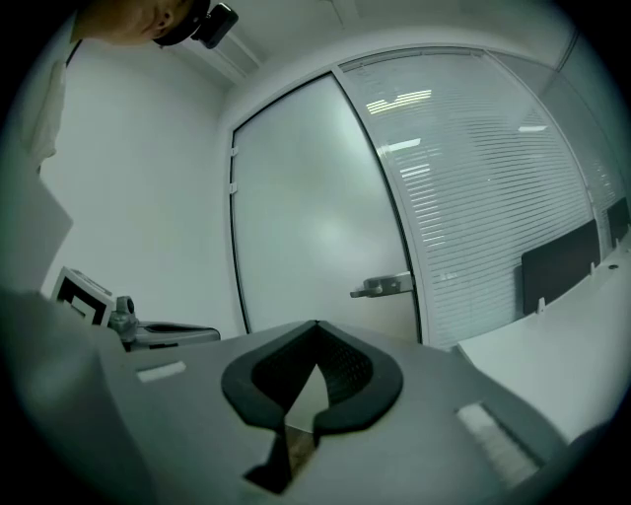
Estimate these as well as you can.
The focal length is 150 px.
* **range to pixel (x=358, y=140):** 55 cm
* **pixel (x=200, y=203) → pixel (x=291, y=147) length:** 75 cm
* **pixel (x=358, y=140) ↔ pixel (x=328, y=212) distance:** 35 cm
